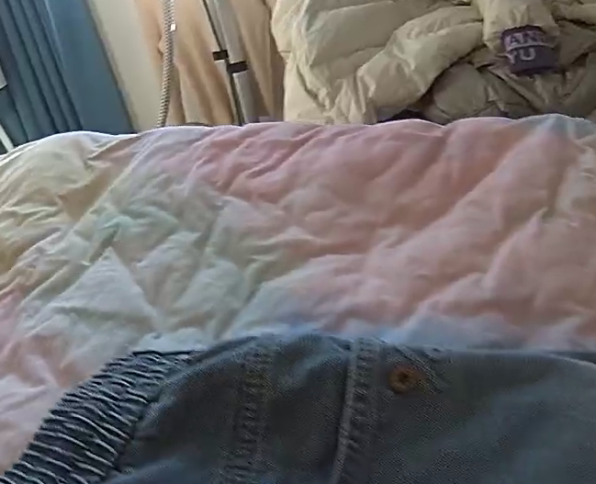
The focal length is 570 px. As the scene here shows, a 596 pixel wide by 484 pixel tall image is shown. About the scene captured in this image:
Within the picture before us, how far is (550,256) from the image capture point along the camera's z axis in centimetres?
38.4

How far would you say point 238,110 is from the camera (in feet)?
4.668

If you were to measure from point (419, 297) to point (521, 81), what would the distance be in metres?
0.691

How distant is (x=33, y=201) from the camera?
564 mm

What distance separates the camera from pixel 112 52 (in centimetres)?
172.5

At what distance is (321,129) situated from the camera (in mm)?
590

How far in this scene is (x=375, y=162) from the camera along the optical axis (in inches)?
20.17

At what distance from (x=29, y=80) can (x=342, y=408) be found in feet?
6.135

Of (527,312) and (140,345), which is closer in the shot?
(527,312)

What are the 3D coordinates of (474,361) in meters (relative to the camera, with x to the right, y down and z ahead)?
(0.078, 0.050, 0.237)

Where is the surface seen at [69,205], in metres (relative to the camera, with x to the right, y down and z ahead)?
(-0.238, -0.046, 0.560)

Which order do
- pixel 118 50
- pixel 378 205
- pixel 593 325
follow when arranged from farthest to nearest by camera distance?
pixel 118 50
pixel 378 205
pixel 593 325

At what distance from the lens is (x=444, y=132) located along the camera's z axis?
54.3 cm

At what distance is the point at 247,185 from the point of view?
20.56 inches

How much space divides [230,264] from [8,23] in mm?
1664

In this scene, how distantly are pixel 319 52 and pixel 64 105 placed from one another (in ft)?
3.583

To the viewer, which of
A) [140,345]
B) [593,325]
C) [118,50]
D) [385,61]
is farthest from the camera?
[118,50]

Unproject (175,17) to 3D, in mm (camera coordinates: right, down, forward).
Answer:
(-301, -596, 1369)

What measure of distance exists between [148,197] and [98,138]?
189mm

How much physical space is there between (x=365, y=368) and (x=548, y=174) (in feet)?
1.018

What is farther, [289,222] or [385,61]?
[385,61]

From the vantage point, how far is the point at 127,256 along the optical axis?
1.574 feet
